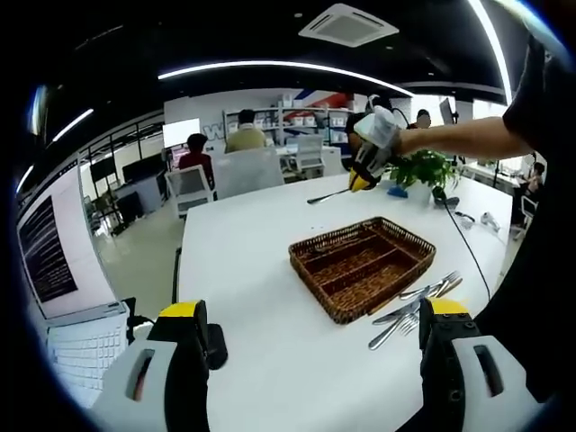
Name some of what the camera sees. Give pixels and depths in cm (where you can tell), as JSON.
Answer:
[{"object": "black cable", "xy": [463, 243]}, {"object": "potted plant", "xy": [423, 166], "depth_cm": 71.3}, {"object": "white table", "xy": [252, 252], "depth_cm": 56.3}, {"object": "brown wicker basket", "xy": [360, 265]}]

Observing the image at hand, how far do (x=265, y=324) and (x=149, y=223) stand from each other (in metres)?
3.831

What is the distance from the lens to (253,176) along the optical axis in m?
1.174

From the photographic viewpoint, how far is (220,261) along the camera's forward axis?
523mm

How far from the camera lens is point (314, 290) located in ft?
1.287

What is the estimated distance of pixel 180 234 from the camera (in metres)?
2.376

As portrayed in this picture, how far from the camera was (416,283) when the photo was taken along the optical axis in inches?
15.75

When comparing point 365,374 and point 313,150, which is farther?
point 313,150

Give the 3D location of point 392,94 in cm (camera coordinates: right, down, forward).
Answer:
(296.6, -428.3, 486.5)

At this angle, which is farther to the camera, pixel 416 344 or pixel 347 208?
pixel 347 208

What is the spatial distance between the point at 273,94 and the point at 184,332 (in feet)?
19.744

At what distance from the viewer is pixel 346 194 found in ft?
3.194

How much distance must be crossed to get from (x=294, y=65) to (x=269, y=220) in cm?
398.1

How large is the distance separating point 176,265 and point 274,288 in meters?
0.410

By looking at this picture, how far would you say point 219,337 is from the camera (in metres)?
0.287

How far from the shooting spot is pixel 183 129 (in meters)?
2.288

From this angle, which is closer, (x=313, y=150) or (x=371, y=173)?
(x=371, y=173)

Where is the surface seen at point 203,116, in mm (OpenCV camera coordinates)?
(-2892, -3001, 4250)
